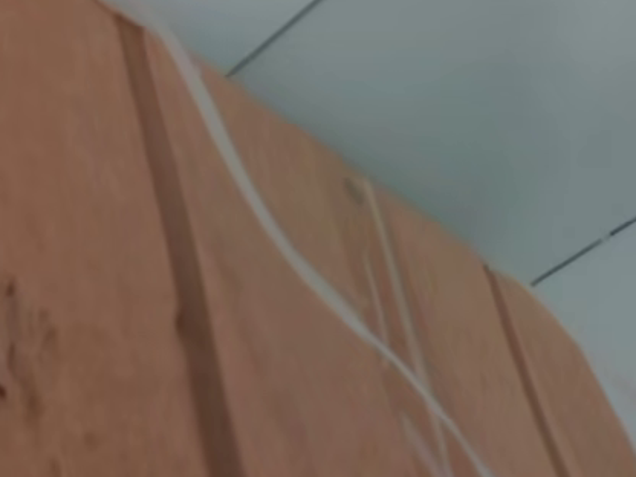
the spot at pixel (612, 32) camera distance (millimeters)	616
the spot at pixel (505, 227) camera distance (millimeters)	768
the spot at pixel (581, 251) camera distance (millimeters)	831
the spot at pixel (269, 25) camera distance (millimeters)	524
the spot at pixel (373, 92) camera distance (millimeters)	594
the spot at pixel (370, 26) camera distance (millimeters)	548
